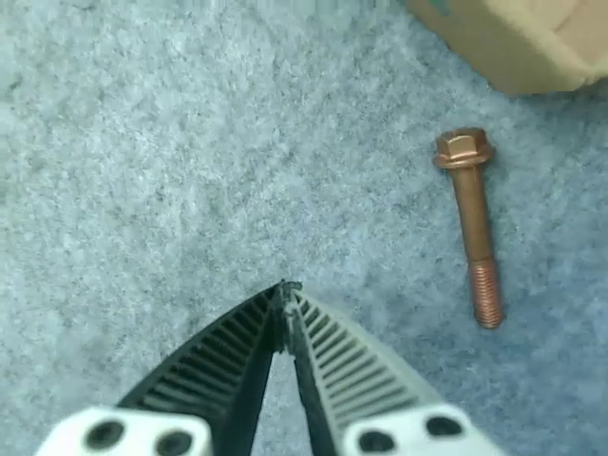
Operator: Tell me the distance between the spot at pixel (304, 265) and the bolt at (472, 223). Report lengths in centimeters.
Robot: roughly 6.5 centimeters
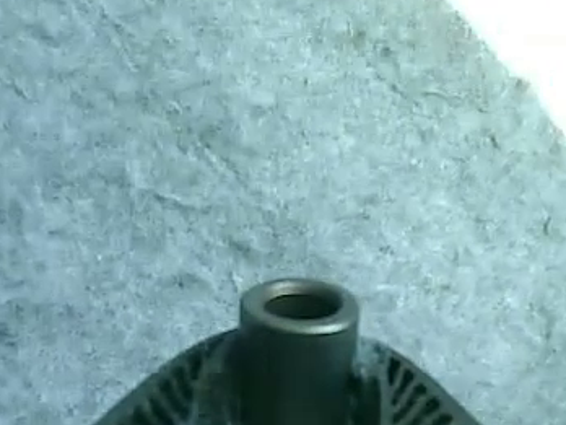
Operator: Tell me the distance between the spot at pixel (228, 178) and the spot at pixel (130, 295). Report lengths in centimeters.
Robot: roughly 5.9 centimeters
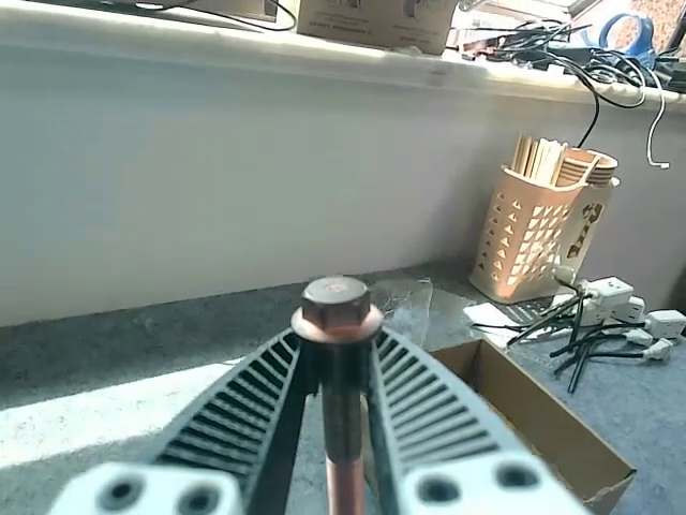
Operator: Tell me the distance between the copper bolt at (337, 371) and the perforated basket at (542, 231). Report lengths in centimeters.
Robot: roughly 51.5 centimeters
